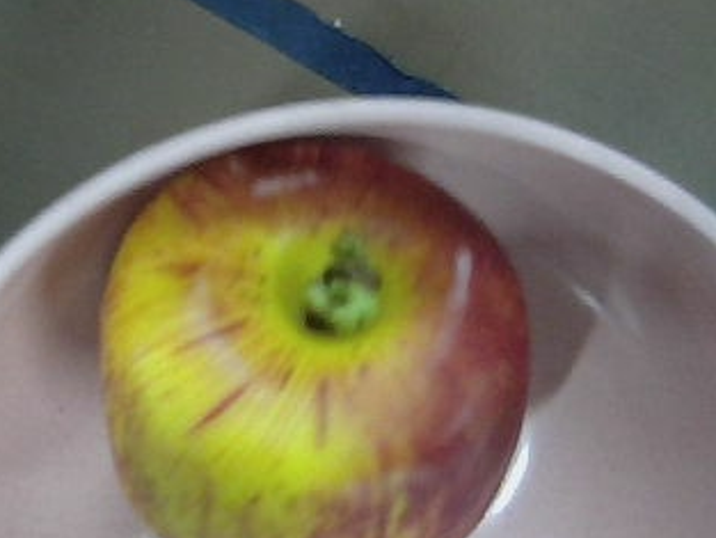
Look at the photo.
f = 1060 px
**How far off is the spot at pixel 634,28 from the spot at pixel 362,367?
[A] 0.02 metres
[B] 0.03 metres
[C] 0.05 metres
[D] 0.10 metres**
[D]

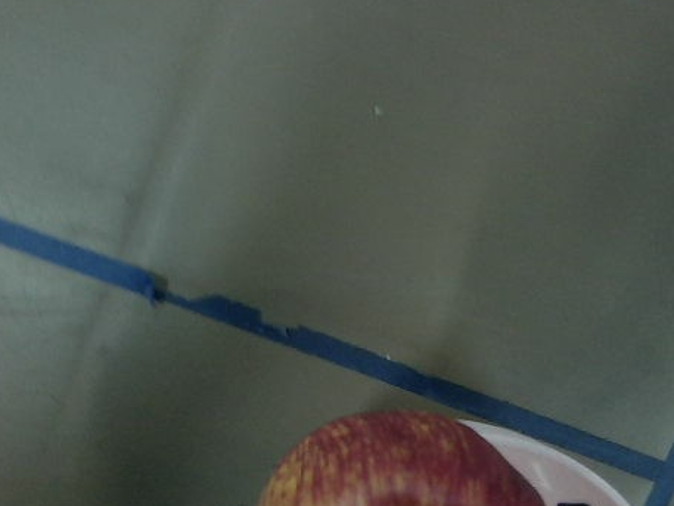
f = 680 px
**How far off is the spot at pixel 14,21 from the spot at pixel 177,87?
[A] 0.02 metres
[B] 0.04 metres
[C] 0.06 metres
[D] 0.11 metres**
[C]

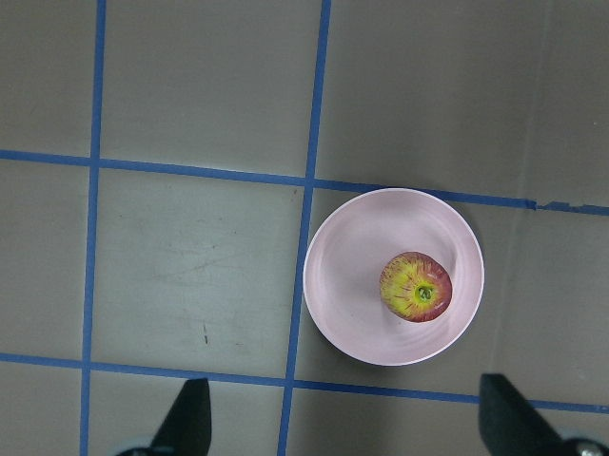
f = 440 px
**How far off is the spot at pixel 366,142 from the spot at pixel 82,87?
[A] 0.04 metres
[B] 0.16 metres
[C] 0.32 metres
[D] 0.08 metres**
[C]

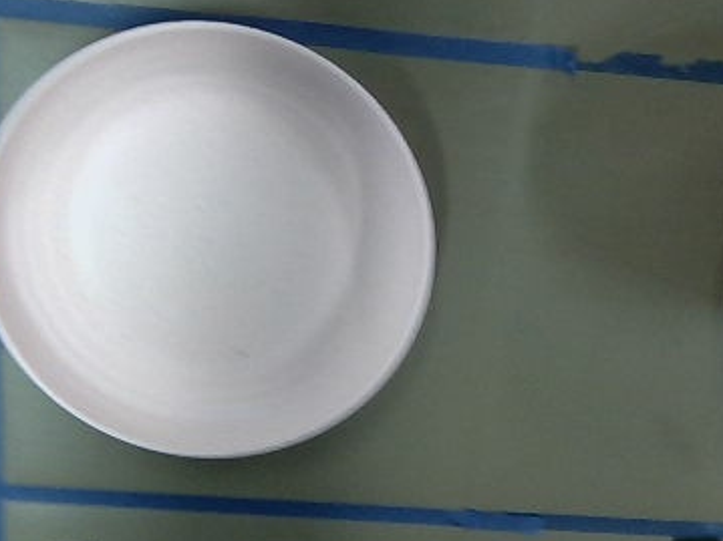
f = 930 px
**How far off is the spot at pixel 1,69 from the spot at pixel 635,192?
[A] 0.29 metres
[B] 0.53 metres**
[A]

